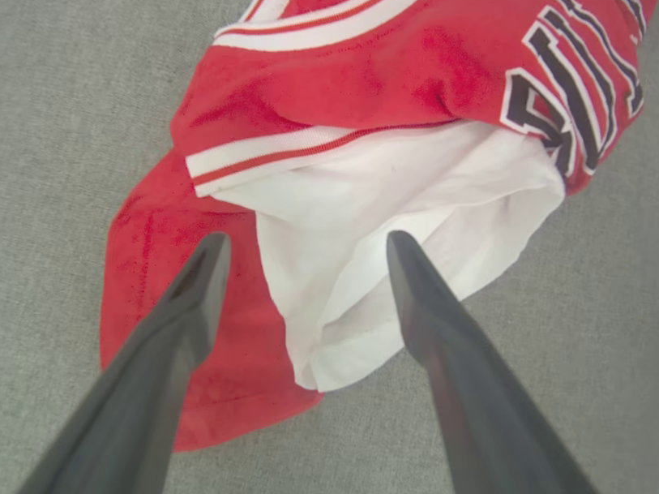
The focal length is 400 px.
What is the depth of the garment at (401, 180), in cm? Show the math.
True size: about 16.6 cm
Edge pixels: (237, 22), (499, 274)
Size in the image = sqrt((499 - 237)^2 + (274 - 22)^2) = 364 px
Depth = focal length * true size / size in the image = 400 * 16.6 / 364 = 18.2 cm
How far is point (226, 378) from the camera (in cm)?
17.1
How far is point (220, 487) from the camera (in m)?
0.178
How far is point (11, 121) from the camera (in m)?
0.214
